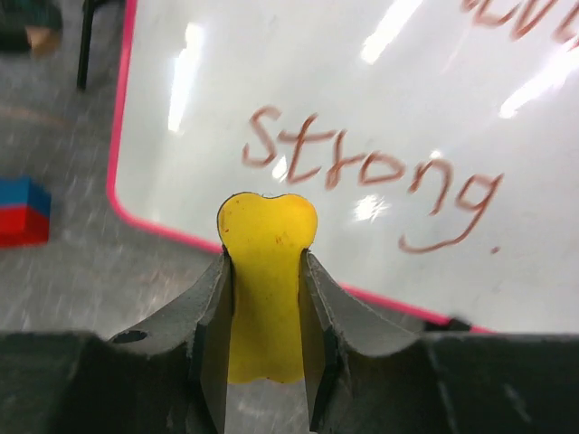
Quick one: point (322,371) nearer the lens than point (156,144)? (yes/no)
yes
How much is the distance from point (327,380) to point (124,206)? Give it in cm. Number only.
23.0
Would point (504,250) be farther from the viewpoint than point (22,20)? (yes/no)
yes
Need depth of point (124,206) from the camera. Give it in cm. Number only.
26.3
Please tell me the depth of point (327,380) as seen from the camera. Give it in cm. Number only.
7.0
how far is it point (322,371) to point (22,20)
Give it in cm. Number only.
16.6
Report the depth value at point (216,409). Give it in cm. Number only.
8.7
